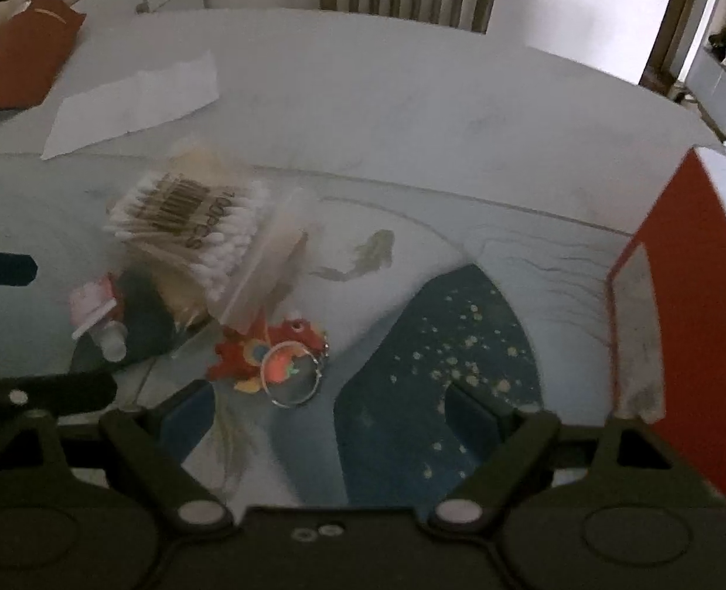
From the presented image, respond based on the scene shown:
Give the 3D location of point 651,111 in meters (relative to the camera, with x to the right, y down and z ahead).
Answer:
(0.336, -0.206, 0.389)

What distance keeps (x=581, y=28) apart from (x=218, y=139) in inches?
45.05

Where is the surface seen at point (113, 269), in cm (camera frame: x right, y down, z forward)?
(-14.9, -1.5, 23.2)

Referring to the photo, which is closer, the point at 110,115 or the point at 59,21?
the point at 110,115

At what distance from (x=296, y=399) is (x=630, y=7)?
1302 mm

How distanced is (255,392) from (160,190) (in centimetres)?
11.0

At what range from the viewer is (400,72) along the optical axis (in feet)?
1.20

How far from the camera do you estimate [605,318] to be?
23.4cm

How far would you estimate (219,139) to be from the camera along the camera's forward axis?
301 millimetres

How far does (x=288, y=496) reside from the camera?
0.17 meters

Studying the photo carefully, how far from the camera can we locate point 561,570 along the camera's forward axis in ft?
0.14

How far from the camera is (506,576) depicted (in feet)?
0.15

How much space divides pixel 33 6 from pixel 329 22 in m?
0.42

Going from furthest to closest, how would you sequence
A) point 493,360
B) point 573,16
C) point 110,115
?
point 573,16, point 110,115, point 493,360

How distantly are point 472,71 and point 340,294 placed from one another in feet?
0.95

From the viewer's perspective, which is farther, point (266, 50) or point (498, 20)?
point (498, 20)

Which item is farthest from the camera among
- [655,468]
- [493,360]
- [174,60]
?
[174,60]

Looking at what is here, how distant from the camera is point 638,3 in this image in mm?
814

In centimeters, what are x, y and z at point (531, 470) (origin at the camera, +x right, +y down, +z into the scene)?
(3.1, 3.2, 7.1)

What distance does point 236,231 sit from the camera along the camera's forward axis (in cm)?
19.1

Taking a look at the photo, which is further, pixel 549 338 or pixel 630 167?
pixel 630 167

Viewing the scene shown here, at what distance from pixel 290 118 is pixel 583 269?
0.786 feet

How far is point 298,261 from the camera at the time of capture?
242mm
